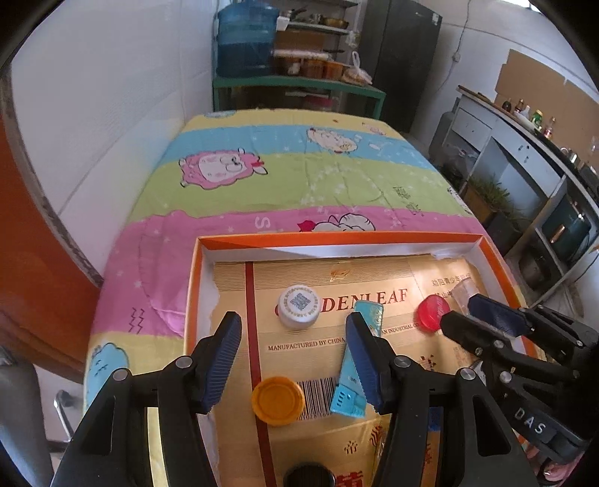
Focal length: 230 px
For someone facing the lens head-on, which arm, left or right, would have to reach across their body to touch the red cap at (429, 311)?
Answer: right
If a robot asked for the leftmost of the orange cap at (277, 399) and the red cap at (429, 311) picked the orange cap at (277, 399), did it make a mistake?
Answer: no
